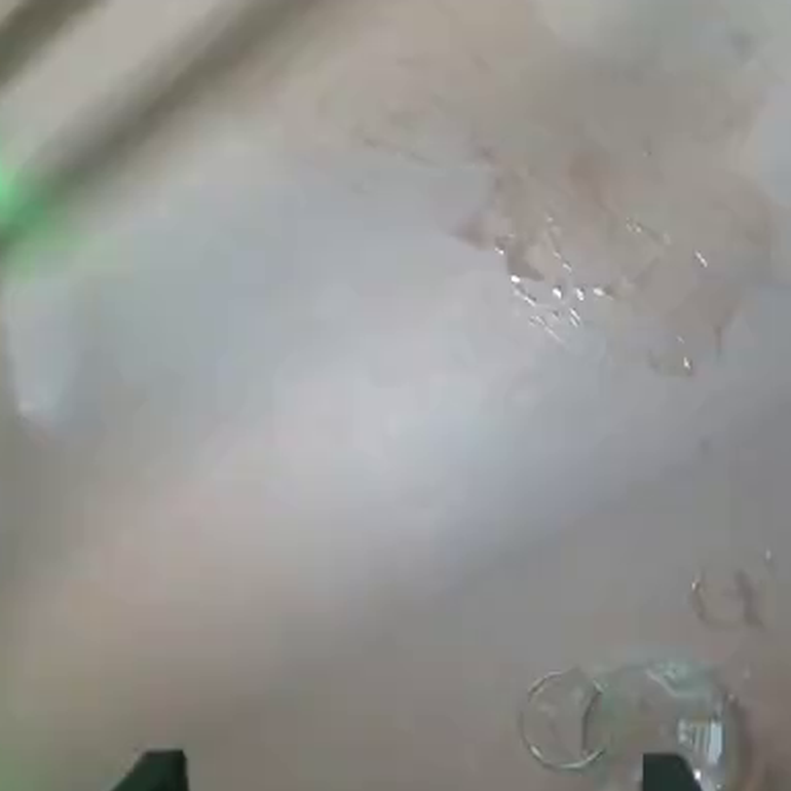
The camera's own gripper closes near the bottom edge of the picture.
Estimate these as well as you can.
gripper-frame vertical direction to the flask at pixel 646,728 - Down
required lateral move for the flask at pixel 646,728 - Right
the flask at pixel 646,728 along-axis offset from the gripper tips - 25 cm
